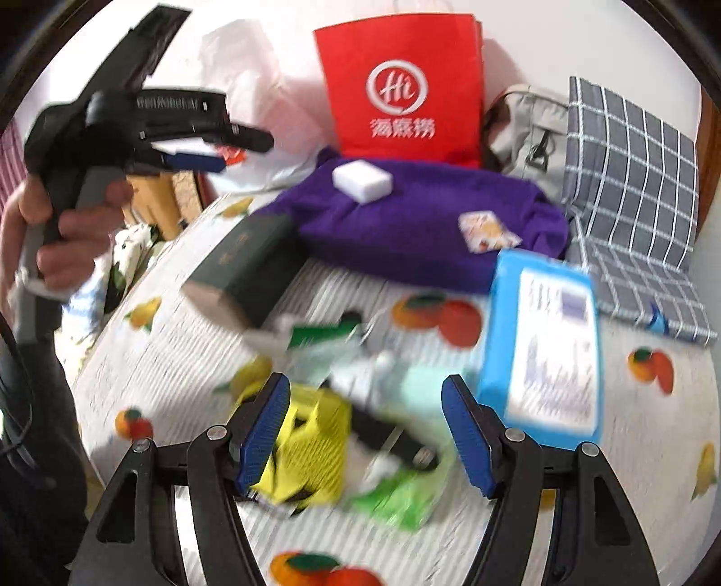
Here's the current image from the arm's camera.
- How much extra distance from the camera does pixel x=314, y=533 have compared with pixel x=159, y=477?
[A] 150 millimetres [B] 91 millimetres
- B
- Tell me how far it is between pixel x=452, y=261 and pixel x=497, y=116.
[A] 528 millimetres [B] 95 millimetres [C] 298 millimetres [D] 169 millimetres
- C
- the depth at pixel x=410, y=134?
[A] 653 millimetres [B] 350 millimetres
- B
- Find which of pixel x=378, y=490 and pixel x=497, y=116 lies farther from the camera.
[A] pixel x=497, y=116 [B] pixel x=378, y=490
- A
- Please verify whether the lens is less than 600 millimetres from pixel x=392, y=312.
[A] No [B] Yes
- B
